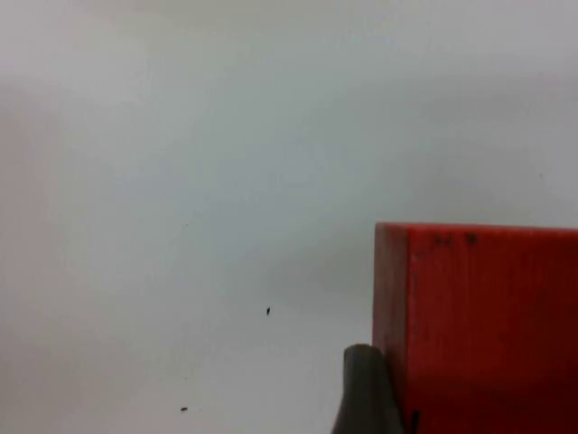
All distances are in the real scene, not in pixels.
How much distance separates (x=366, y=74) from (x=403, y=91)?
0.073 ft

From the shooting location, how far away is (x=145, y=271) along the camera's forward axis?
0.282 metres

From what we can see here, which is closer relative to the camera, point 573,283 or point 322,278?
point 573,283

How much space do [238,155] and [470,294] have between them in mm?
216

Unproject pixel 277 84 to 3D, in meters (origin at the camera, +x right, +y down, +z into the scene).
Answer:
(-0.006, -0.080, 0.296)

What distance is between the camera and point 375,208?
293 mm

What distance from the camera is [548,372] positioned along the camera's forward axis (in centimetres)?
8.8

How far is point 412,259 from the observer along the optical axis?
89 mm

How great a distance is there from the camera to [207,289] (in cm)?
28.3

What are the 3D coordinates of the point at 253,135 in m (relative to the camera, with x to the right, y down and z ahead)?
(-0.018, -0.052, 0.293)

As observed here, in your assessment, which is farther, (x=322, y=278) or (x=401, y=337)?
(x=322, y=278)

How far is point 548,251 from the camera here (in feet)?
0.285

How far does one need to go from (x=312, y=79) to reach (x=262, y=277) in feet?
0.361

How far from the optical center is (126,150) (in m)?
0.288

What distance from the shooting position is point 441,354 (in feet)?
0.293

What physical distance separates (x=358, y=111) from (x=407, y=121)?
0.028 meters

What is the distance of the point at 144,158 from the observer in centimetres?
28.8

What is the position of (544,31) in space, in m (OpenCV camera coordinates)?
(0.143, -0.112, 0.310)

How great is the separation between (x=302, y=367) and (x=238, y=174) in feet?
0.347

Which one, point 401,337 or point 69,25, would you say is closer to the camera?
point 401,337
